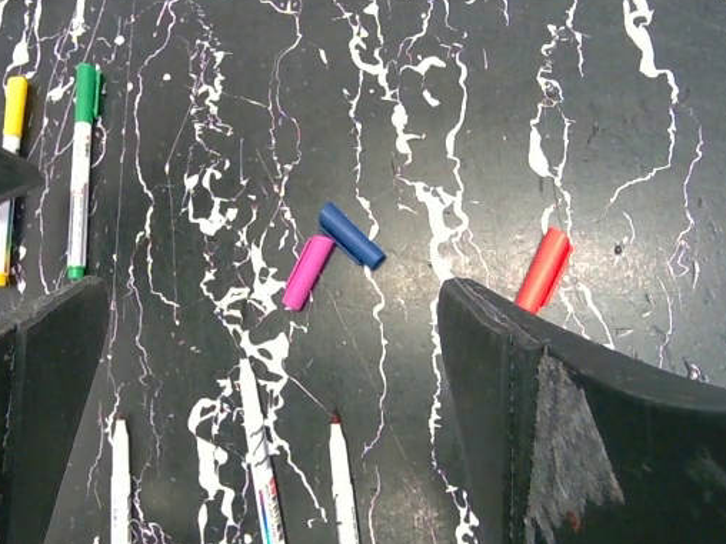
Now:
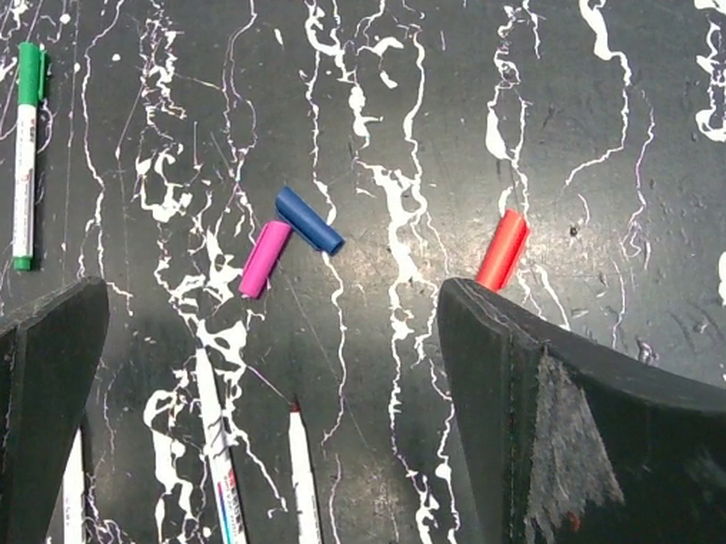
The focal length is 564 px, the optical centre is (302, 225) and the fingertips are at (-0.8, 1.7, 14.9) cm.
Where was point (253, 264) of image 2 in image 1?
[296, 278]
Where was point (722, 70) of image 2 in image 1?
out of view
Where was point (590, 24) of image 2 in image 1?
[636, 42]
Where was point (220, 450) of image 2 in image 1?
[262, 459]
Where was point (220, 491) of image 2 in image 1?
[262, 499]
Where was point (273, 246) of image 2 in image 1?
[315, 260]
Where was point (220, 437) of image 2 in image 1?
[262, 446]
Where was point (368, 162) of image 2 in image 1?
[410, 178]
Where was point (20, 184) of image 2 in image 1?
[75, 198]
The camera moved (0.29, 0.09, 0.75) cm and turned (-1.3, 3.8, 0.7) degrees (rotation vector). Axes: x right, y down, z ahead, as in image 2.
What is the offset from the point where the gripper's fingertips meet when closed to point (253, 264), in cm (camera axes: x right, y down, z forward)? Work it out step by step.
In image 1: (296, 278)
Lens distortion: small
With the camera's turn undone = (296, 278) rotated by (1.3, -3.8, -0.7) degrees = (259, 266)
Disparity in x = 259 - 253 = 6 px, too small to triangulate
Depth by eye ≈ 29.1 cm
Right of the camera = (x - centre x) * depth / focal length = (253 - 302) * 29.1 / 564 = -2.5 cm
Down from the camera = (y - centre y) * depth / focal length = (264 - 225) * 29.1 / 564 = 2.0 cm
Offset = (right, down, depth) - fingertips = (-2.5, 2.0, 29.1) - (-0.8, 1.7, 14.9) = (-1.7, 0.3, 14.2) cm
Between the fingers? no
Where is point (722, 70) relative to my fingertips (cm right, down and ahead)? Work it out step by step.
In image 1: out of view, so can't triangulate
Depth by eye ≈ 27.0 cm
Right of the camera ≈ 20.4 cm
Down from the camera ≈ -7.5 cm
Offset = (right, down, depth) - fingertips = (20.4, -7.5, 27.0) - (-0.8, 1.7, 14.9) = (21.2, -9.2, 12.1) cm
Between the fingers? no
